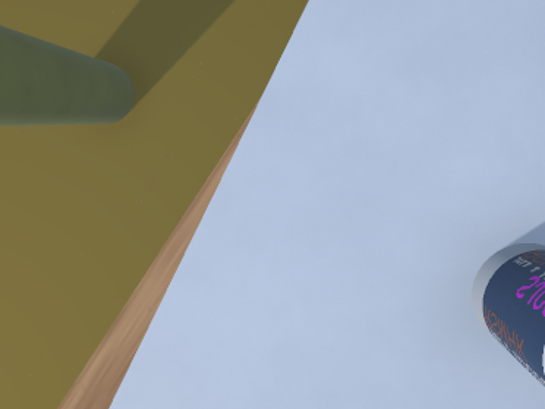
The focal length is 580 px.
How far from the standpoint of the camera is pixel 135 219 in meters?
0.889

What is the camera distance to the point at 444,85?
266 mm

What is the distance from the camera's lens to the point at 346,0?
26.1 cm

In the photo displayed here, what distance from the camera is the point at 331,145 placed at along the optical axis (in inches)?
10.64

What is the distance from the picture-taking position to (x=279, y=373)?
286 mm

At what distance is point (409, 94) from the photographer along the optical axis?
267mm

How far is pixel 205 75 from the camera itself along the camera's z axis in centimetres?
85.8

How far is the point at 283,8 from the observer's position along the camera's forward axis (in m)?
0.844
